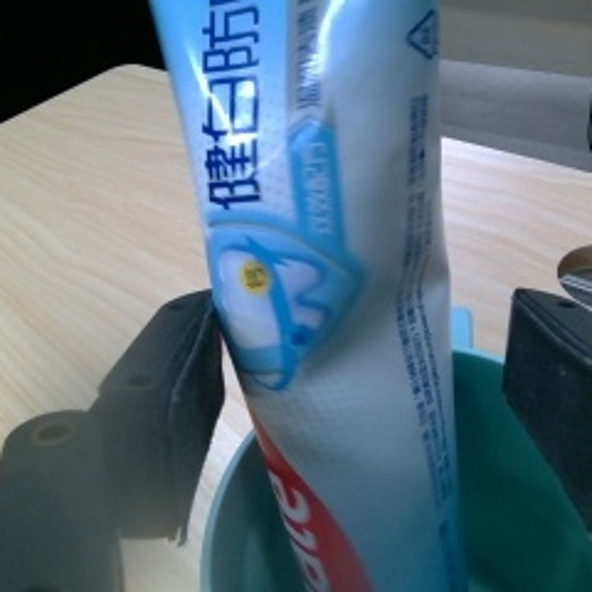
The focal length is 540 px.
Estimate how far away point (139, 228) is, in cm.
36.1
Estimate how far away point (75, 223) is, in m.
0.38
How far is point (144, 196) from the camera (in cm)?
38.9
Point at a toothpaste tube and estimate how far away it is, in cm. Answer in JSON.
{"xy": [304, 75], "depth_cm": 6.9}
